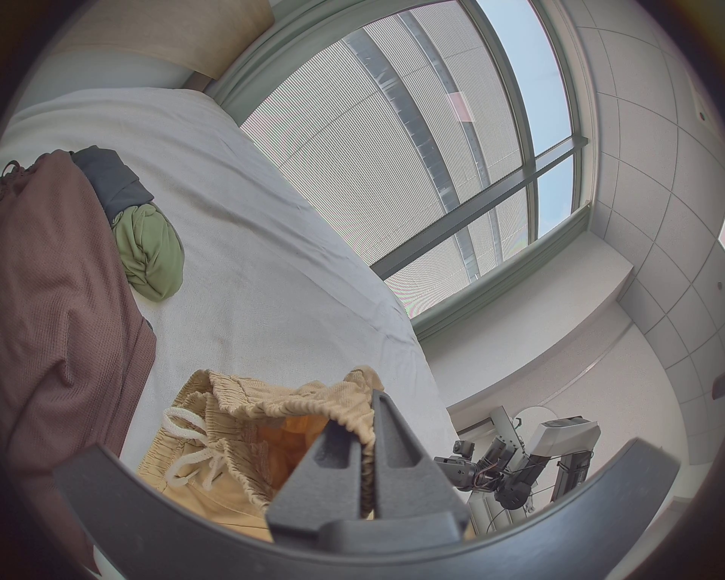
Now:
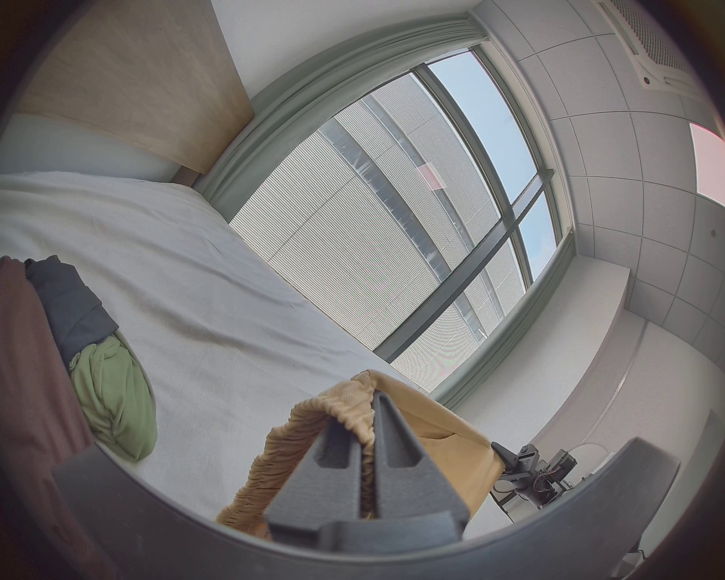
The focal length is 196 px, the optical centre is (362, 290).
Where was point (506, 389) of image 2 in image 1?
[485, 330]
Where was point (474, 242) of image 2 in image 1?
[490, 184]
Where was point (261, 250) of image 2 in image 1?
[270, 155]
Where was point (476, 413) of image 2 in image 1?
[452, 346]
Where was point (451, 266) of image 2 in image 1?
[461, 201]
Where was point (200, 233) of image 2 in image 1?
[214, 133]
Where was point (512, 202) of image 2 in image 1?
[537, 154]
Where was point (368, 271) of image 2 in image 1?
[375, 187]
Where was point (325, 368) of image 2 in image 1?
[324, 263]
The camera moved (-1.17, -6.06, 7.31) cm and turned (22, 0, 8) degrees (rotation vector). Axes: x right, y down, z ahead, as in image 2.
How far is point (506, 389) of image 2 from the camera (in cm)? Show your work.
In image 1: (485, 330)
Lens distortion: too large to triangulate
Depth ≈ 152.7 cm
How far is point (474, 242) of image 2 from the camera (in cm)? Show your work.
In image 1: (490, 184)
Lens distortion: too large to triangulate
Depth ≈ 148.1 cm
